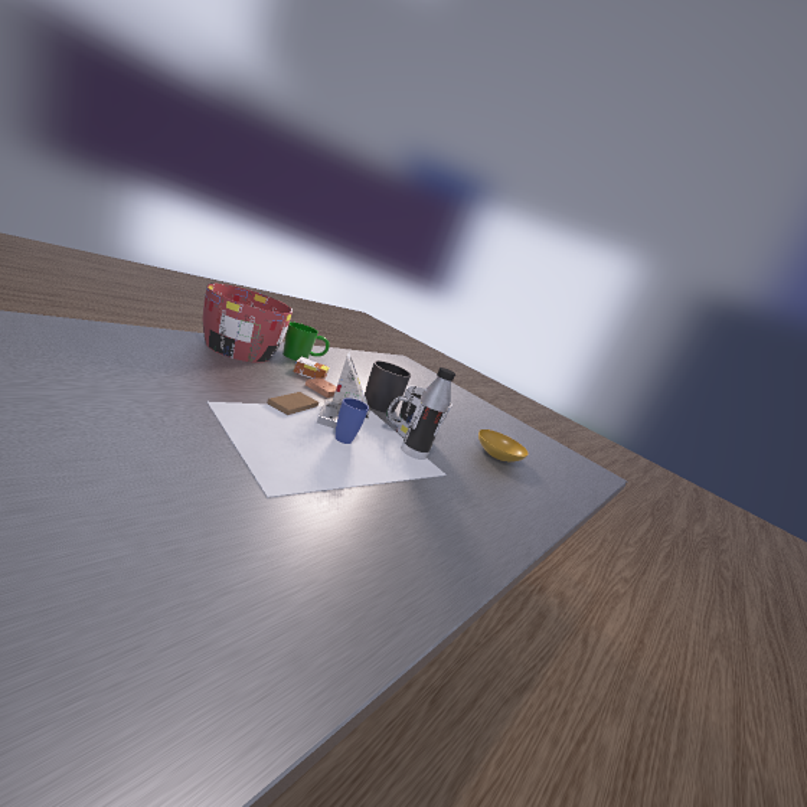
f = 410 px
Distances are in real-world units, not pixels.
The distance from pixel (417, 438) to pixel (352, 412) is 13 cm.
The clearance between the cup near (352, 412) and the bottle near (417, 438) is 9 cm.
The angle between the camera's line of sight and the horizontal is 18°.
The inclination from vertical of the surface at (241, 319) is 3°.
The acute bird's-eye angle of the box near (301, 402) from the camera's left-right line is 66°.
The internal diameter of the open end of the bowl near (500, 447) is 11 cm.
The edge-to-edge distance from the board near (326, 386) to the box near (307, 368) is 1 cm.
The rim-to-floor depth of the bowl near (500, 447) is 3 cm.
